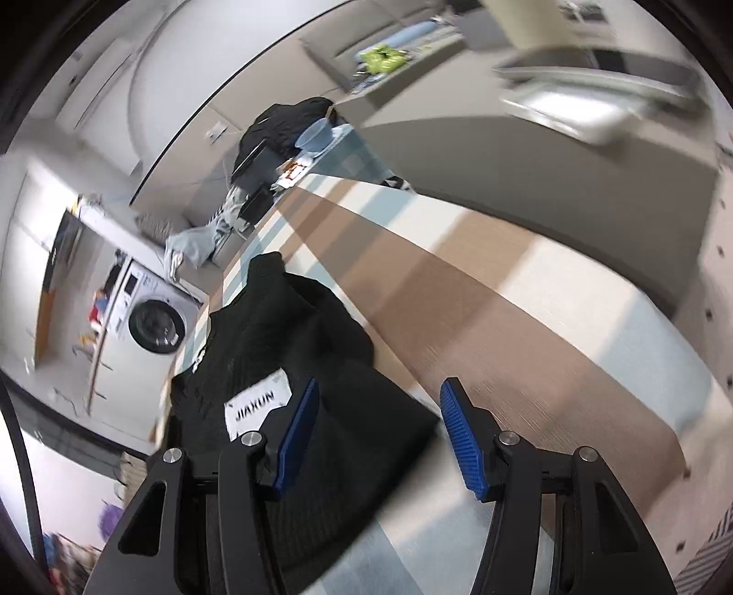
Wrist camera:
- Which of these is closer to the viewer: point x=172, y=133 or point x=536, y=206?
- Point x=536, y=206 is closer to the camera.
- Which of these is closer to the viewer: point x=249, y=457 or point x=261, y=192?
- Point x=249, y=457 is closer to the camera.
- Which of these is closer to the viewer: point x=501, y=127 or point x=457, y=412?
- Point x=457, y=412 is closer to the camera.
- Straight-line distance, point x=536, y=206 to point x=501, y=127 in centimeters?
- Around 7.3 cm.
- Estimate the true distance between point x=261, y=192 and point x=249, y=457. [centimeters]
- About 124.8 cm, straight-line.
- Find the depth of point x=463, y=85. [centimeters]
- Depth: 20.6 cm.
